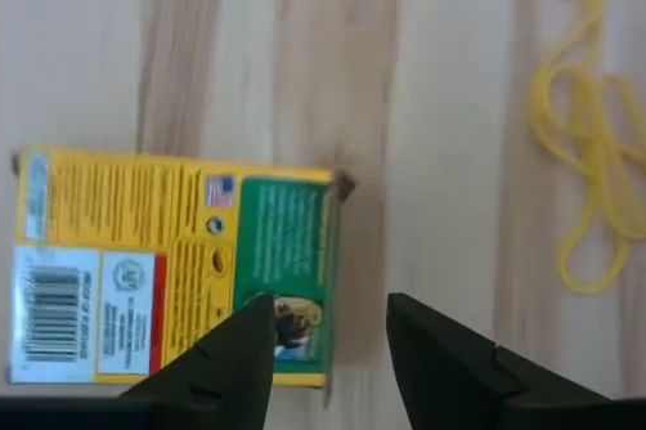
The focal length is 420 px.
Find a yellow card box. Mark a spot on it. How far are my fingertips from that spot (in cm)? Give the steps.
Where the fingertips would meet: at (335, 308), depth ≈ 11.0 cm
Yellow card box: at (160, 237), depth ≈ 13.0 cm
Ahead = object depth − fingertip depth = 13.0 − 11.0 = 2.0 cm
Right of the fingertips ≈ -5.3 cm
Down from the fingertips ≈ -1.9 cm
Straight-line distance = √(ahead² + right² + down²) = √(2.0² + (-5.3)² + (-1.9)²) = 6.0 cm
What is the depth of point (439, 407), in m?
0.08
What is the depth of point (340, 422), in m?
0.15
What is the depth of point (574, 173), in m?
0.16
